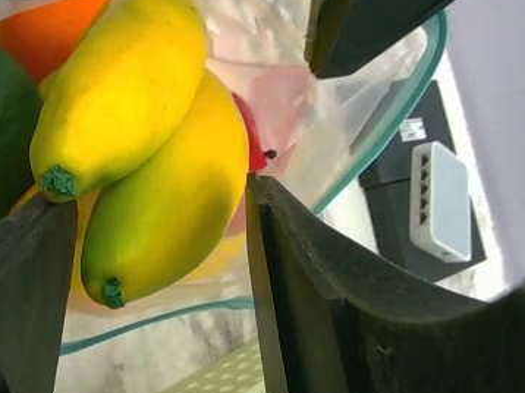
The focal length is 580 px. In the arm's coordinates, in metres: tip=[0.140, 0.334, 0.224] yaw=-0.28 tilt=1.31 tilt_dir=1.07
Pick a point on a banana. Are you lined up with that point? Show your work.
Banana: pixel (163, 216)
Spot straight below the gripper: (166, 189)
Gap right in the picture ≈ -0.005 m
Gap up in the picture ≈ -0.009 m
Picture right, in the arm's axes = (cos(yaw), sin(yaw)) = (cos(-0.28), sin(-0.28)) = (0.961, -0.276)
Picture up, in the arm's axes = (-sin(yaw), cos(yaw)) = (0.276, 0.961)
Move = gap right * picture right + gap up * picture up = -0.005 * (0.961, -0.276) + (-0.009) * (0.276, 0.961) = (-0.007, -0.007) m
New position = tip + move = (0.140, 0.334) + (-0.007, -0.007) = (0.133, 0.327) m
Length of the move = sqrt((-0.007)^2 + (-0.007)^2) = 0.010 m
Lined up (within 0.02 m)? 0.010 < 0.02, so yes
